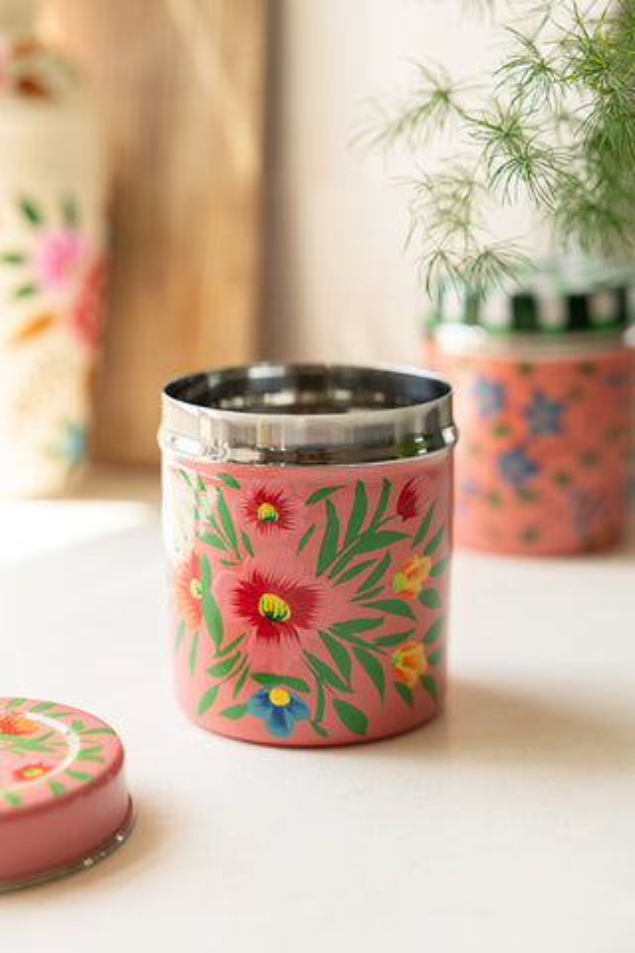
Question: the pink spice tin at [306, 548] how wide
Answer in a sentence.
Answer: The pink spice tin at [306, 548] measures 3.6in across.

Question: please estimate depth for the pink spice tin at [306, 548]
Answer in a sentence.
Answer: From the look of it, the pink spice tin at [306, 548] is 25.7in from the camera.

